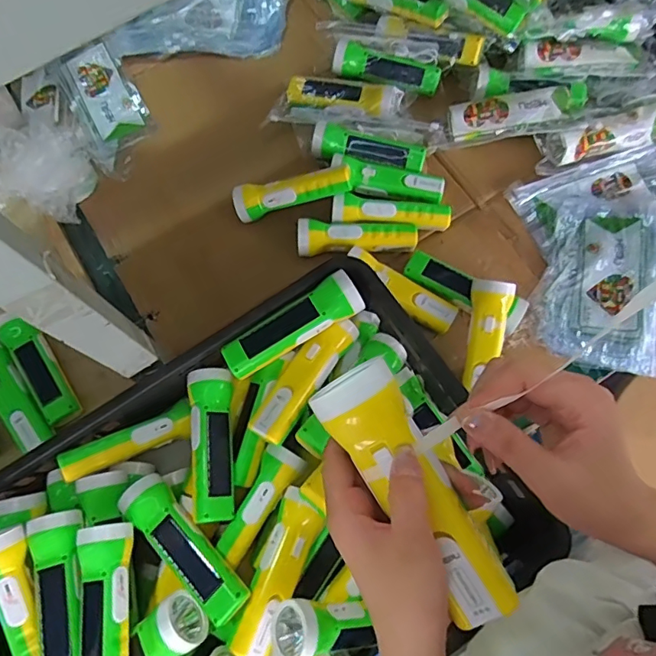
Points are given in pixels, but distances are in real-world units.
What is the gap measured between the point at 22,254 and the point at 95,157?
1.780 feet

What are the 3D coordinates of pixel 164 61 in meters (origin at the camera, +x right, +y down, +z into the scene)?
(-0.275, -0.449, 0.851)

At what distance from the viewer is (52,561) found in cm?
51.2

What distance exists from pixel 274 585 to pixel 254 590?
0.067ft

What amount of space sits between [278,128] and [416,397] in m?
0.462

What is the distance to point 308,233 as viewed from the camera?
696 mm

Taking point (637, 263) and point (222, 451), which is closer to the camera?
point (222, 451)

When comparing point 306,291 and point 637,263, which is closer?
point 306,291

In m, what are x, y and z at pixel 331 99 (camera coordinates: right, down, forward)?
(0.005, -0.354, 0.781)

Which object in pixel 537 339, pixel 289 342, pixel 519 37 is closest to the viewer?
pixel 289 342

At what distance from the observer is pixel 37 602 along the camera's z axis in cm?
50.6

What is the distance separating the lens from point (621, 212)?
73.5 centimetres

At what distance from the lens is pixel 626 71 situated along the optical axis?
2.568ft

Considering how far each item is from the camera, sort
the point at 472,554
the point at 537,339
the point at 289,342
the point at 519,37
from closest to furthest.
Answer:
the point at 472,554
the point at 289,342
the point at 537,339
the point at 519,37

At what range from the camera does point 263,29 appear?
861mm

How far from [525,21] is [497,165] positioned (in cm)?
21.2

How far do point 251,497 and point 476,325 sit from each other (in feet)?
1.126

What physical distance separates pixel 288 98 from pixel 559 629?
0.758 metres

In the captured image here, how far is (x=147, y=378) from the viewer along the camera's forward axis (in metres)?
0.573

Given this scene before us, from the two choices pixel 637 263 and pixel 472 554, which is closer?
pixel 472 554

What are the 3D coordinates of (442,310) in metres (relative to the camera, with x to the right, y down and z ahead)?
(0.153, -0.023, 0.677)

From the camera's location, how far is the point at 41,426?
64.7cm

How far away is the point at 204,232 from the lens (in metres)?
0.760
